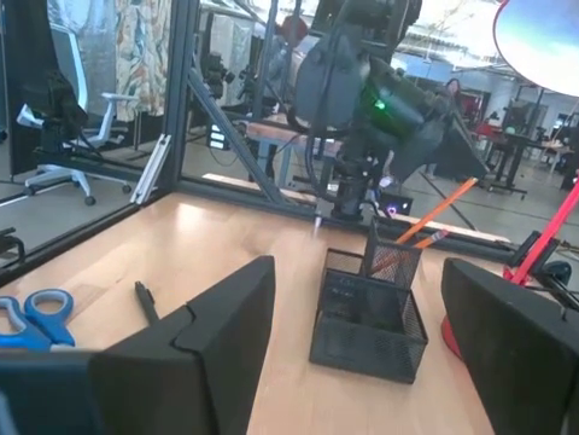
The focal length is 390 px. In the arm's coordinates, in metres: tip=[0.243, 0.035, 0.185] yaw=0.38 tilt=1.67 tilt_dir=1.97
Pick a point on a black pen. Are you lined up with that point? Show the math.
Black pen: pixel (144, 295)
Where the gripper would land if lowered straight down: below the image
Gap right in the image ≈ -0.165 m
Gap up in the image ≈ 0.292 m
Image right, in the arm's axes = (cos(yaw), sin(yaw)) = (cos(0.38), sin(0.38)) = (0.929, 0.371)
Image up, in the arm's axes = (-sin(yaw), cos(yaw)) = (-0.371, 0.929)
Move = gap right * image right + gap up * image up = -0.165 * (0.929, 0.371) + 0.292 * (-0.371, 0.929) = (-0.262, 0.210) m
New position = tip + move = (0.243, 0.035) + (-0.262, 0.210) = (-0.019, 0.245) m
Length of the move = sqrt((-0.262)^2 + 0.210^2) = 0.336 m
Lined up (within 0.02 m)? 0.336 >= 0.02, so no
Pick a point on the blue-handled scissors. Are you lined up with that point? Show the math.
Blue-handled scissors: pixel (42, 332)
Where the gripper would land if lowered straight down: below the image
Gap right in the image ≈ -0.222 m
Gap up in the image ≈ 0.209 m
Image right, in the arm's axes = (cos(yaw), sin(yaw)) = (cos(0.38), sin(0.38)) = (0.929, 0.371)
Image up, in the arm's axes = (-sin(yaw), cos(yaw)) = (-0.371, 0.929)
Move = gap right * image right + gap up * image up = -0.222 * (0.929, 0.371) + 0.209 * (-0.371, 0.929) = (-0.284, 0.112) m
New position = tip + move = (0.243, 0.035) + (-0.284, 0.112) = (-0.041, 0.147) m
Length of the move = sqrt((-0.284)^2 + 0.112^2) = 0.305 m
Lined up (within 0.02 m)? 0.305 >= 0.02, so no
